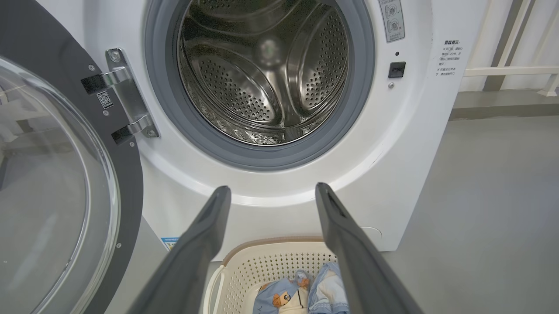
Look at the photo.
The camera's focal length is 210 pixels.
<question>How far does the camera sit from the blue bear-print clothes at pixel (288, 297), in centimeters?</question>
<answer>40.8 cm</answer>
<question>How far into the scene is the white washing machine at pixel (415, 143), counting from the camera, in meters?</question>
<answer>0.344 m</answer>
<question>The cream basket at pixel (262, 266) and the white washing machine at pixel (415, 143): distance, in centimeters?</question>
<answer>38.9 cm</answer>
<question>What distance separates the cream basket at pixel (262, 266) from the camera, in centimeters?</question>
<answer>47.3 cm</answer>
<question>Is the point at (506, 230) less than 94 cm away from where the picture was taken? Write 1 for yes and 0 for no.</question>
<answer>1</answer>
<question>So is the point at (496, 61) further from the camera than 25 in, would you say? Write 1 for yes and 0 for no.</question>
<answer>1</answer>
